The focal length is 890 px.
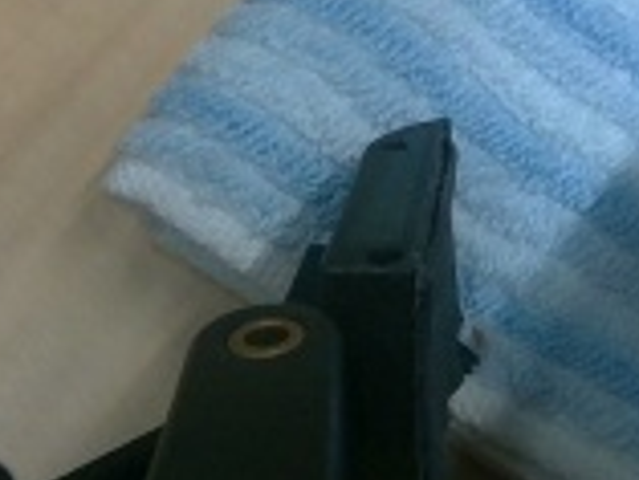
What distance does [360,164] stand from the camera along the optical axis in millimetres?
91

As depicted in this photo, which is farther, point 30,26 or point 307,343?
point 30,26

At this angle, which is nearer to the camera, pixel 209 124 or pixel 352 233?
pixel 352 233

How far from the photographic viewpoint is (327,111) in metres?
0.100

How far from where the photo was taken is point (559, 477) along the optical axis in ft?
0.353

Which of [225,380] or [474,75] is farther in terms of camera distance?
[474,75]

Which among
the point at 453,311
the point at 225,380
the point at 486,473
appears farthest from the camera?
the point at 486,473

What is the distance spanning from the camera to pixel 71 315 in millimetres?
120

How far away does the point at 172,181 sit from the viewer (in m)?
0.099

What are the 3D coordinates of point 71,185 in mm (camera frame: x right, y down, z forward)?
(-32, -8, 125)

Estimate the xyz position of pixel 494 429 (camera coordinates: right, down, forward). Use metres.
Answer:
(0.021, 0.022, 0.104)

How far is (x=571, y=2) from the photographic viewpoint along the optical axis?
0.351ft

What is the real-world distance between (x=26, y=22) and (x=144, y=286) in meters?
0.043

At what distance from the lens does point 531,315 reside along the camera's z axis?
96 mm

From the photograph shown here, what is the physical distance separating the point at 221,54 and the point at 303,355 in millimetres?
44

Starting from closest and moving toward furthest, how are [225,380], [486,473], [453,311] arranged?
[225,380], [453,311], [486,473]

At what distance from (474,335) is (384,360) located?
24 mm

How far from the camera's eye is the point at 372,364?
75mm

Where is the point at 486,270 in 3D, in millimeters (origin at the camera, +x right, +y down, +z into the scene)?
(19, 3, 98)

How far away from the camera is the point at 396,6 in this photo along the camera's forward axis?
104mm

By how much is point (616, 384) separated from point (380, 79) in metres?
0.043
